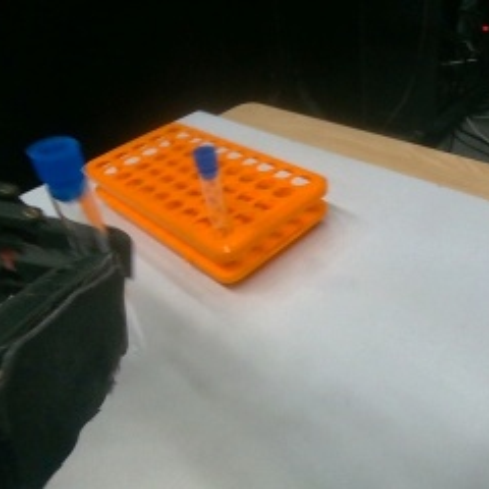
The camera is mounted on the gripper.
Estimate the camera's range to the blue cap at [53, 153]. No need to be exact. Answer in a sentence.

It's roughly 0.15 metres from the lens.

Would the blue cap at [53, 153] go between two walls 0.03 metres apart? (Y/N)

Y

